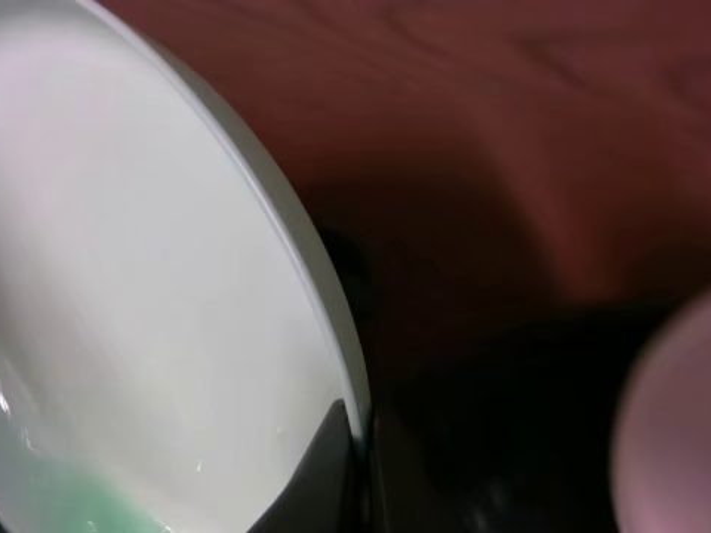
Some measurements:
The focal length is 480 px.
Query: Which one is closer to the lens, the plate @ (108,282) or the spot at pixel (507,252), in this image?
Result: The plate @ (108,282).
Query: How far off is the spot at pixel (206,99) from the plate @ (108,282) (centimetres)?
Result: 7.1 centimetres.
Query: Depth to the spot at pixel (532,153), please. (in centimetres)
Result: 29.9 centimetres.
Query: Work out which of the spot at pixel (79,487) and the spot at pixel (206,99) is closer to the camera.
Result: The spot at pixel (206,99).
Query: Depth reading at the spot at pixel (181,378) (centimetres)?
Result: 13.0 centimetres.
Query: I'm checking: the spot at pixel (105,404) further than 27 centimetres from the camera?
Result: No.
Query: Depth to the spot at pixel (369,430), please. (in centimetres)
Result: 8.0 centimetres.
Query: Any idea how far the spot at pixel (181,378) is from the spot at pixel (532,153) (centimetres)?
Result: 25.2 centimetres.
